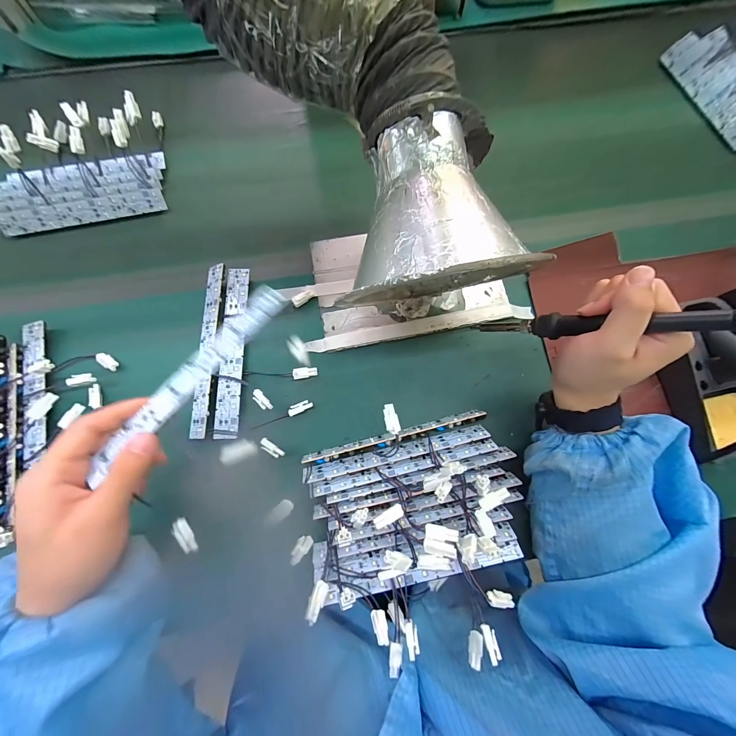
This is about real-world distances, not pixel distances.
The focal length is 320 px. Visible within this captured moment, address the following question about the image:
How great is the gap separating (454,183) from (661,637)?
378 mm

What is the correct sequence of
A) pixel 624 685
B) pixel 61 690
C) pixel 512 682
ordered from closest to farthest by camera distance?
pixel 61 690
pixel 624 685
pixel 512 682

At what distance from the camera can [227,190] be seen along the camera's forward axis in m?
0.449

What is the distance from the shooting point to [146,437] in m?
0.227

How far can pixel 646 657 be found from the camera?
9.12 inches

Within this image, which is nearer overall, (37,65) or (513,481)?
(513,481)

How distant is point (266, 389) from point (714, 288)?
55.7cm

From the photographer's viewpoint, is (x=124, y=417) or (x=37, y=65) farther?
(x=37, y=65)

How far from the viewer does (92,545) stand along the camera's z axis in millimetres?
203

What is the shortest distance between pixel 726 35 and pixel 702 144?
169 mm

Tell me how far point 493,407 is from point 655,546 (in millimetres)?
168

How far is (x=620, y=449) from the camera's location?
9.66 inches

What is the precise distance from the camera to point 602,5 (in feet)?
1.813

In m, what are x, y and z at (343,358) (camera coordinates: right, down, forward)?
(-0.028, -0.011, 0.356)

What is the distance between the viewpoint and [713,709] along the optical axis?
201mm

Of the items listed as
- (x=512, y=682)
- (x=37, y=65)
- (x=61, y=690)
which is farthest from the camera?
(x=37, y=65)

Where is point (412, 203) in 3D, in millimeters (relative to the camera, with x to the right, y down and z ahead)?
(32, -115, 224)

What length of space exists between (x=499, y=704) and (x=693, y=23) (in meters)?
0.975

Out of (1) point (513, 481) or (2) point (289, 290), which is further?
(2) point (289, 290)

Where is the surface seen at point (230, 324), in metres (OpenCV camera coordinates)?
(-0.153, -0.049, 0.355)

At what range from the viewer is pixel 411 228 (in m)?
0.219

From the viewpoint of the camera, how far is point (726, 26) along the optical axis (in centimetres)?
50.3

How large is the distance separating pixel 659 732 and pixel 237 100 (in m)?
0.836
